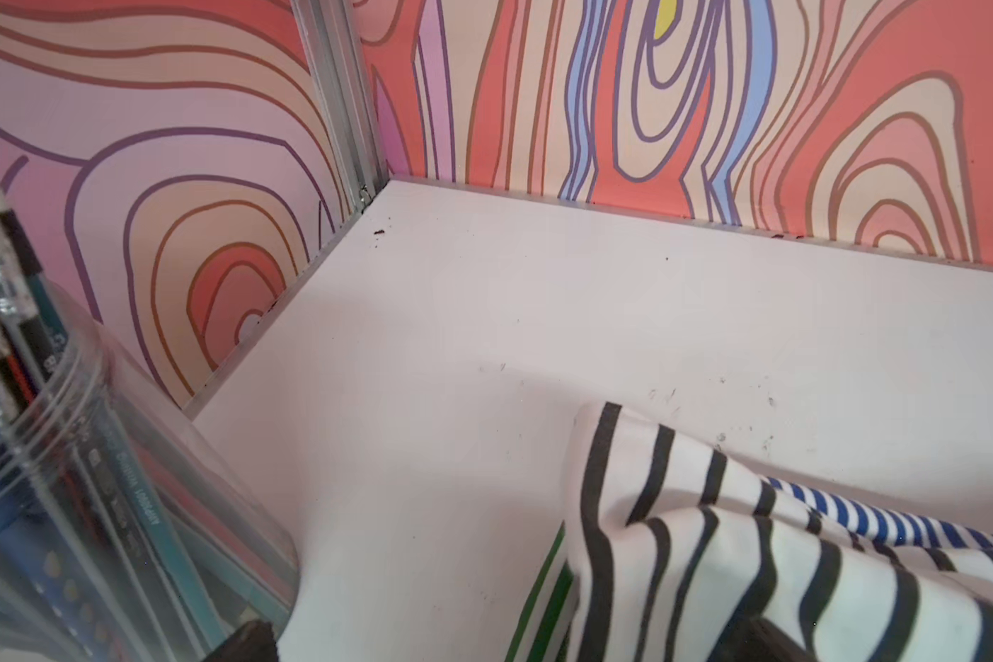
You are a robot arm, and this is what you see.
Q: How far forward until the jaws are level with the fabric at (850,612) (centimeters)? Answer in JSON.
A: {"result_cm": 1.8}
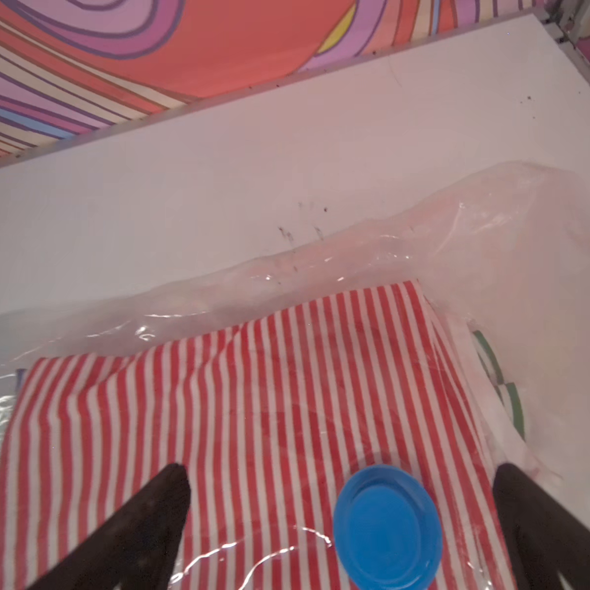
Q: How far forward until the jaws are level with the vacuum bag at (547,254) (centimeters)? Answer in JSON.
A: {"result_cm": 18.3}
